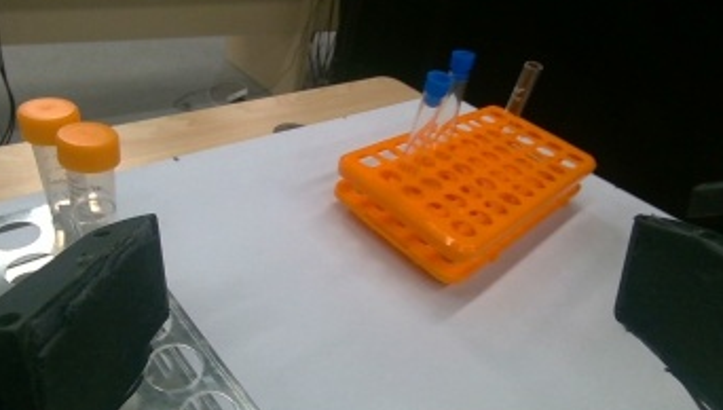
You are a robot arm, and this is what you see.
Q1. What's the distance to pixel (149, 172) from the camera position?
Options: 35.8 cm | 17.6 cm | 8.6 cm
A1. 35.8 cm

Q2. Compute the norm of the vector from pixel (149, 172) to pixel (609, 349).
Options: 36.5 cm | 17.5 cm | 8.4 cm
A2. 36.5 cm

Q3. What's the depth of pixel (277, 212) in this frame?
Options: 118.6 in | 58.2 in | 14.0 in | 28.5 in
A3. 14.0 in

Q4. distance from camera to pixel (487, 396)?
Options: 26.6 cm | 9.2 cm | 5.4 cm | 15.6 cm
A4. 26.6 cm

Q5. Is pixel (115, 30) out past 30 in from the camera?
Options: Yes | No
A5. Yes

